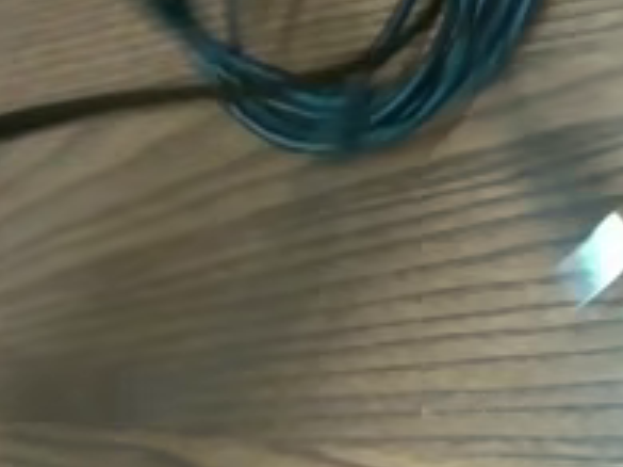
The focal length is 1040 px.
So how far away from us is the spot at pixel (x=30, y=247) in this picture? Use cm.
Looks like 43.8 centimeters.
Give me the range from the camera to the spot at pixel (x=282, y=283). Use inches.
It's roughly 14.0 inches from the lens.
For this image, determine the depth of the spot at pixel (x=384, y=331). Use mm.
Depth: 329 millimeters.
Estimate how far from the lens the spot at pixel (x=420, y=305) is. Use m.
Estimated at 0.321 meters.
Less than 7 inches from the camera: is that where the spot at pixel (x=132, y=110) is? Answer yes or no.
no
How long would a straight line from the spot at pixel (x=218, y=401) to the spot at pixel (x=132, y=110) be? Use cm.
Straight line: 11.7 centimeters.
